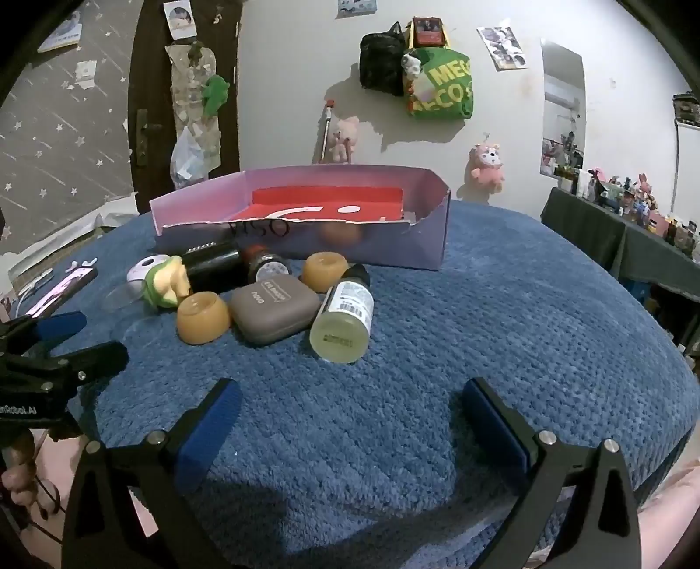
what is distance of the spot at <241, 121> to the camera
Report lengths in cm.

126.6 cm.

Now find how far the spot at <140, 310> is from the spot at <215, 165>. Report lengths in cm.

140.0 cm.

what is distance between the spot at <241, 121> and the spot at <552, 281>
Report lengths in cm.

175.5 cm.

